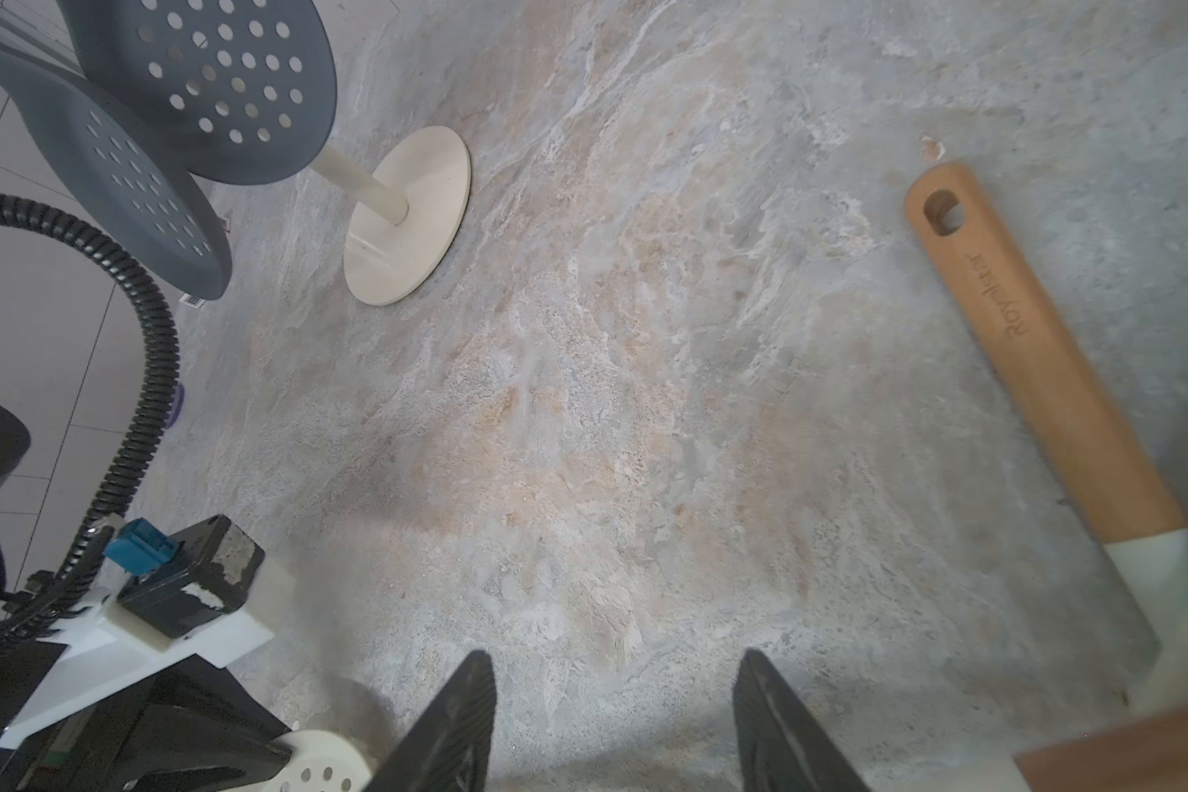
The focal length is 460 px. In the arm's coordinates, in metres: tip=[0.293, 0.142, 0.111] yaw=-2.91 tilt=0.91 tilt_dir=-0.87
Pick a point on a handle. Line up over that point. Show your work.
Handle: pixel (1069, 410)
Where the gripper would land: (742, 625)
Gap right in the picture ≈ 0.105 m
Gap up in the picture ≈ 0.063 m
Picture right, in the arm's axes = (cos(yaw), sin(yaw)) = (cos(-2.91), sin(-2.91)) = (-0.973, -0.230)
Picture up, in the arm's axes = (-sin(yaw), cos(yaw)) = (0.230, -0.973)
Move = gap right × picture right + gap up × picture up = 0.105 × (-0.973, -0.230) + 0.063 × (0.230, -0.973) = (-0.088, -0.085) m
Goal = tip + move = (0.293, 0.142) + (-0.088, -0.085) = (0.205, 0.057) m
Distance to move = √((-0.088)² + (-0.085)²) = 0.122 m
Already lined up (within 0.02 m)? 0.122 ≥ 0.02, so no
